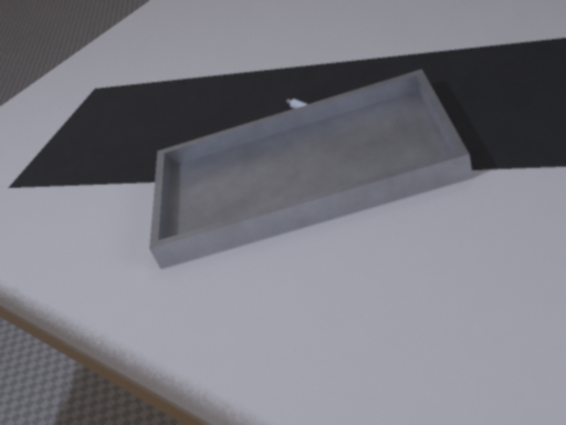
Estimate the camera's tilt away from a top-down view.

53 deg.

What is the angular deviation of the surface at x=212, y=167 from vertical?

90 deg.

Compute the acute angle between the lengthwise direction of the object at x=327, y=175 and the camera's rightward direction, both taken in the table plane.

6 deg.

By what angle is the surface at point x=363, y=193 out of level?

90 deg.

